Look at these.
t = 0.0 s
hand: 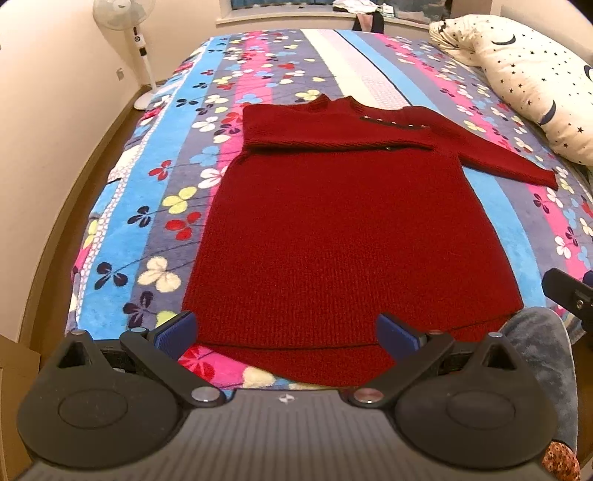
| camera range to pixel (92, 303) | 35.8 cm. |
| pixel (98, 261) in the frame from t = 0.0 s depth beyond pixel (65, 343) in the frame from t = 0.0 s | 32.9 cm. |
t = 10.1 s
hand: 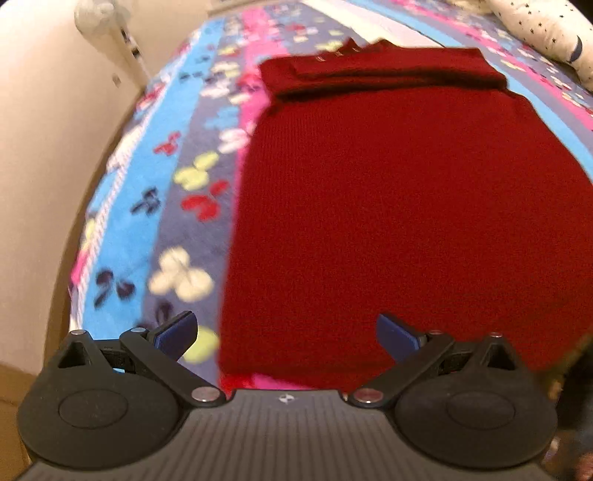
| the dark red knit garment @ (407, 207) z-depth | 24.9 cm. |
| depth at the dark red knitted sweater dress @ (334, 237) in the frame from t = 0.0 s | 40.9 cm. |
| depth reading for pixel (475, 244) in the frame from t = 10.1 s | 21.7 cm. |
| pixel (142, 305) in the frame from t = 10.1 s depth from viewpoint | 25.2 cm. |
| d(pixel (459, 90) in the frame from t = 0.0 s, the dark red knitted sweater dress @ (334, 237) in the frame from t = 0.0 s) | 94.2 cm. |
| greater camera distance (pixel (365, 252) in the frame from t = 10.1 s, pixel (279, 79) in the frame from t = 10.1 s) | Pixel (279, 79) in the frame from t = 10.1 s. |
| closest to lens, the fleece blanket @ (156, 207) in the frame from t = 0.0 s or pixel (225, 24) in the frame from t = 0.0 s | The fleece blanket @ (156, 207) in the frame from t = 0.0 s. |
